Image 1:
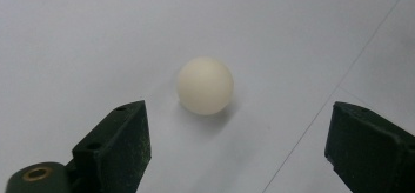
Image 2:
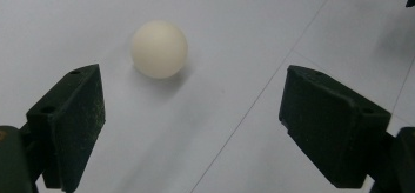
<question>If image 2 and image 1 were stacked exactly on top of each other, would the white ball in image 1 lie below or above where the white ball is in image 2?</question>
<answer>below</answer>
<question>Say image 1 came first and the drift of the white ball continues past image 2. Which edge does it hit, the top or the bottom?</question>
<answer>the top</answer>
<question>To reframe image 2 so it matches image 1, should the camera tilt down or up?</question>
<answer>up</answer>
